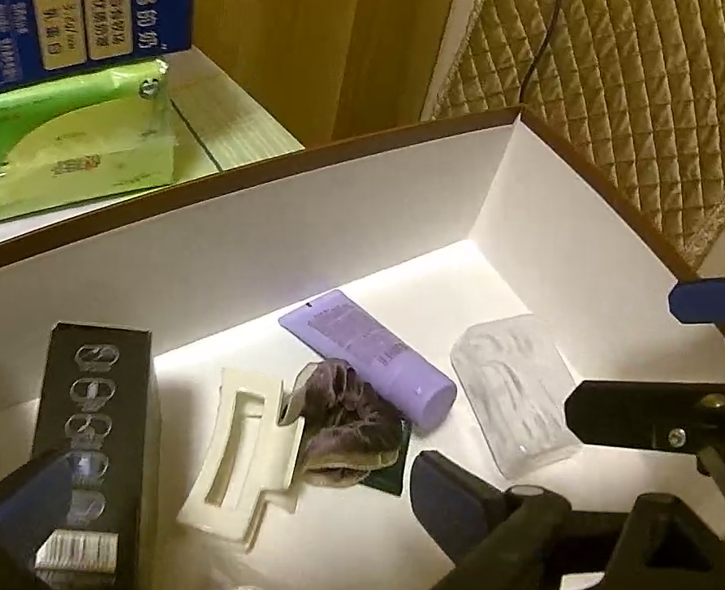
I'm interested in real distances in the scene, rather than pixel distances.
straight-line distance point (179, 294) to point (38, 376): 8.3 centimetres
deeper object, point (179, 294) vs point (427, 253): Point (427, 253)
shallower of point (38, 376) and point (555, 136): Point (38, 376)
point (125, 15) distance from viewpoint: 30.0 centimetres
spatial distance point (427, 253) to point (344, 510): 18.3 centimetres
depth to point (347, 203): 31.0 centimetres
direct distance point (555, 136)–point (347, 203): 13.2 centimetres
